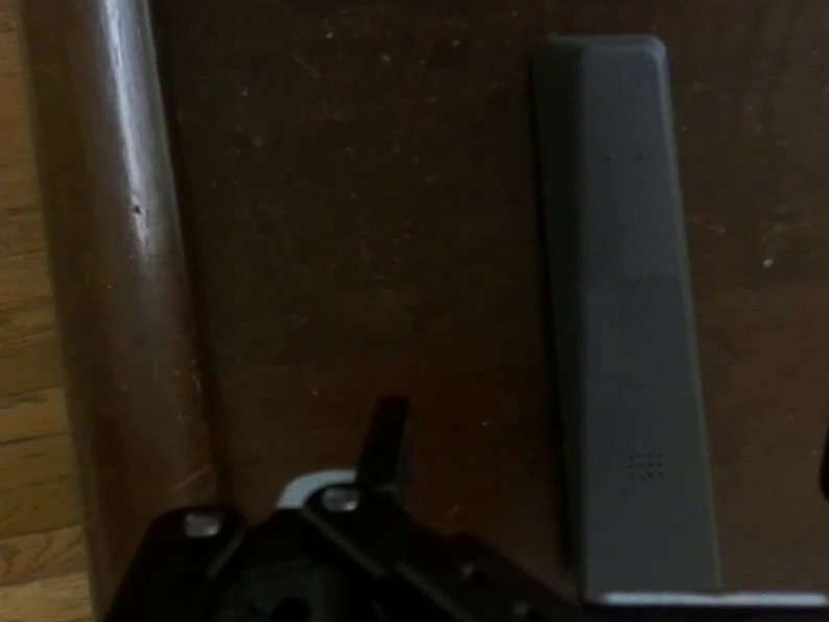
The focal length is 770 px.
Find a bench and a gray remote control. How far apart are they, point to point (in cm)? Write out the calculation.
Bench: pixel (375, 215), depth: about 24.9 cm
Gray remote control: pixel (630, 267), depth: about 23.5 cm
Offset in the image plane: about 8.2 cm
Depth offset = 24.9 - 23.5 = 1.4 cm
Total distance = sqrt(offset in the image plane^2 + depth offset^2) = sqrt(8.2^2 + 1.4^2) = 8.3 cm
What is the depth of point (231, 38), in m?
0.250
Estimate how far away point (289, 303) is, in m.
0.245
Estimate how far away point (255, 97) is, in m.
0.249
